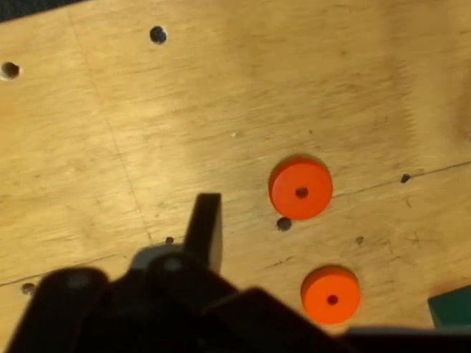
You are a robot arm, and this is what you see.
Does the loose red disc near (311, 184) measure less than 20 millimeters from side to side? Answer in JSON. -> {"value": false}
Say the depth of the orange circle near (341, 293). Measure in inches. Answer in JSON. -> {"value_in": 12.8}
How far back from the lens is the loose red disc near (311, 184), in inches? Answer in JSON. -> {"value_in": 11.8}
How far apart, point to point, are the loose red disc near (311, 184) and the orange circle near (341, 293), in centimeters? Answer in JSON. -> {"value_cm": 7.7}
